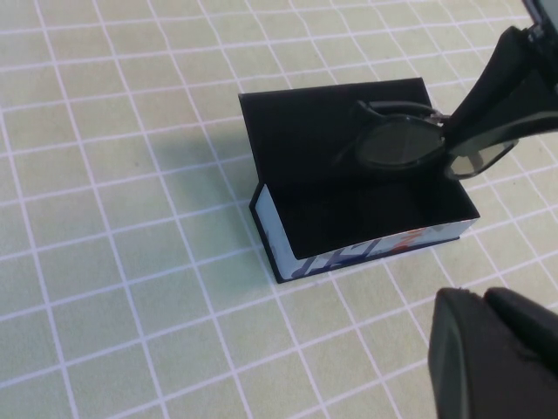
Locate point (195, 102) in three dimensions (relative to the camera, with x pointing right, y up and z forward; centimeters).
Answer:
(-6.7, 9.6, 44.2)

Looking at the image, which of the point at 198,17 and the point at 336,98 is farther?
the point at 198,17

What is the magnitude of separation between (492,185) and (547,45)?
8.40 inches

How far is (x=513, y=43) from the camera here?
0.904 ft

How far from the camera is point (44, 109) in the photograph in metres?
0.403

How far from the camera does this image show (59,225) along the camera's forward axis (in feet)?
1.180

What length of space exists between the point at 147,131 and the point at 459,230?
257mm

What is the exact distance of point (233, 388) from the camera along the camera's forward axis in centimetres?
33.1

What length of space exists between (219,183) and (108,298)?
12.0cm

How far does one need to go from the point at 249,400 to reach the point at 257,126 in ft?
0.602

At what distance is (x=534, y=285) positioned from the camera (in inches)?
16.78

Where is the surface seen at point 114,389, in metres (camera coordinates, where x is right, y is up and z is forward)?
(-0.096, -0.103, 0.315)

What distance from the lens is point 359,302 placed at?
382 mm

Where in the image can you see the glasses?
[410,144]

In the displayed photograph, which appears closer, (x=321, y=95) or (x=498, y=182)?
(x=321, y=95)

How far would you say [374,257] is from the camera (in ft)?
1.318

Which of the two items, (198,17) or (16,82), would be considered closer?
(16,82)

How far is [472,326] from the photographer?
0.094m
